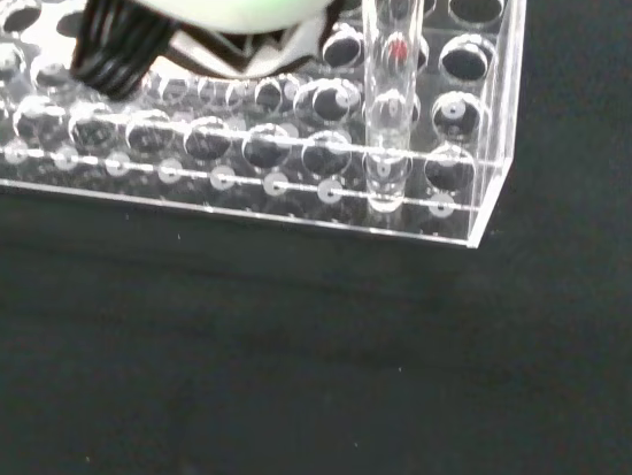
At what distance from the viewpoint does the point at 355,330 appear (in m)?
0.285

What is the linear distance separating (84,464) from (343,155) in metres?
0.164

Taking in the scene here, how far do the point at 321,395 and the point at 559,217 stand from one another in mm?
126

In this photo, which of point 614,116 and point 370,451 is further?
point 614,116

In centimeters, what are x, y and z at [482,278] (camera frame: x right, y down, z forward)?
(6.9, 1.7, 29.1)

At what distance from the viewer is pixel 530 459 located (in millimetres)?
262

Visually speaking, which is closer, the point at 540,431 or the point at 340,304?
the point at 540,431

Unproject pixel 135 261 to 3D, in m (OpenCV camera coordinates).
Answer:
(-0.078, 0.010, 0.303)

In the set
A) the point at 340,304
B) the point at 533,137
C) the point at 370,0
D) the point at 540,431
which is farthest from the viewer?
the point at 533,137

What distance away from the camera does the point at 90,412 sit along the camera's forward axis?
0.278 m

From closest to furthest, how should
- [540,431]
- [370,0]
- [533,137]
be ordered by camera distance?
[370,0], [540,431], [533,137]

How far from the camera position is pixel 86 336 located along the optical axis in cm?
29.0

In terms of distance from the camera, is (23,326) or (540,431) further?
(23,326)

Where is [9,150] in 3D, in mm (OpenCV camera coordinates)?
(-136, -39, 315)

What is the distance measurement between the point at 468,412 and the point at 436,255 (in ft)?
0.215

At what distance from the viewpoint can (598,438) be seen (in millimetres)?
264

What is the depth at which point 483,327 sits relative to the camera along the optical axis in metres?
0.283

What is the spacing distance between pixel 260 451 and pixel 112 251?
0.108 metres

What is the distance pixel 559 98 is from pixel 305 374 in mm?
171

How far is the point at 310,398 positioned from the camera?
27.5 cm

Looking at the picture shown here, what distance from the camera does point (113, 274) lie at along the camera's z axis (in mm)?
301

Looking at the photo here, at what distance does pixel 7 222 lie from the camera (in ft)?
1.029

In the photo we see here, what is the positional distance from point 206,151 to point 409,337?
0.120 metres
